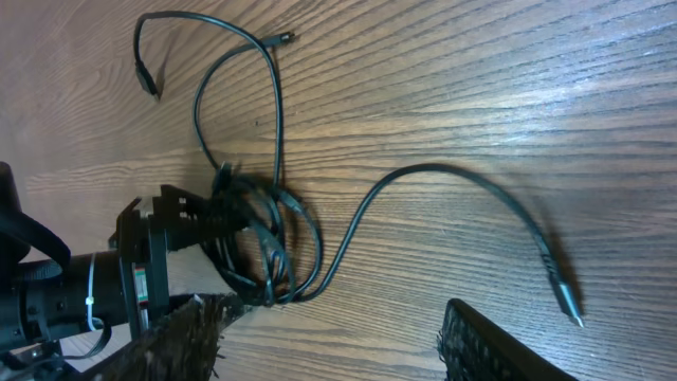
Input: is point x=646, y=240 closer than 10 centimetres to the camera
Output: No
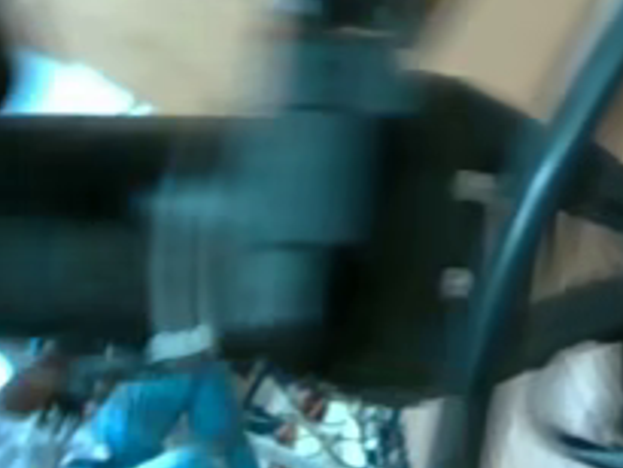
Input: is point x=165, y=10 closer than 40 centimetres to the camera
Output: No
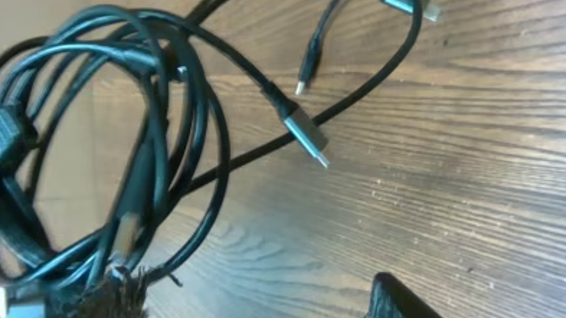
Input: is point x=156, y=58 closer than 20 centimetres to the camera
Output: Yes
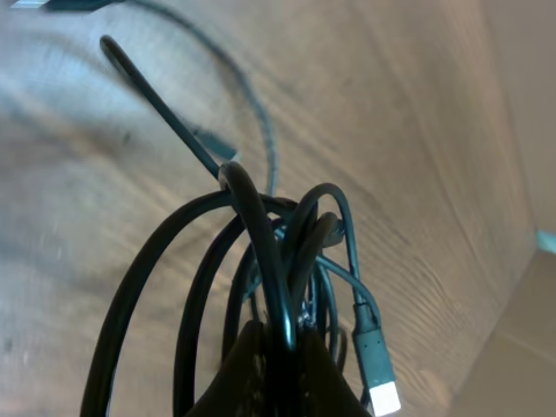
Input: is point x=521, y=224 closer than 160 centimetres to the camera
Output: Yes
